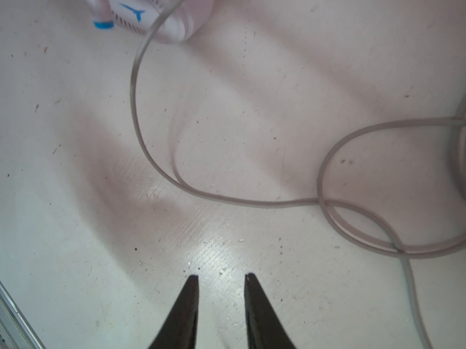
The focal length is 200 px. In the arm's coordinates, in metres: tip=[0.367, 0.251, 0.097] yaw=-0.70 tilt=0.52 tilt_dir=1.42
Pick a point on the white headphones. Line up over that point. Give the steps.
White headphones: pixel (147, 18)
Spot straight below the gripper: (246, 231)
Offset right in the picture ~ -0.063 m
Offset up in the picture ~ 0.152 m
Picture right, in the arm's axes = (cos(yaw), sin(yaw)) = (cos(-0.70), sin(-0.70)) = (0.765, -0.644)
Picture up, in the arm's axes = (-sin(yaw), cos(yaw)) = (0.644, 0.765)
Move = offset right * picture right + offset up * picture up = -0.063 * (0.765, -0.644) + 0.152 * (0.644, 0.765) = (0.050, 0.157) m
New position = tip + move = (0.367, 0.251) + (0.050, 0.157) = (0.417, 0.408) m
Distance to move = sqrt(0.050**2 + 0.157**2) = 0.165 m
Lined up before the move (within 0.02 m)? 0.165 >= 0.02, so no
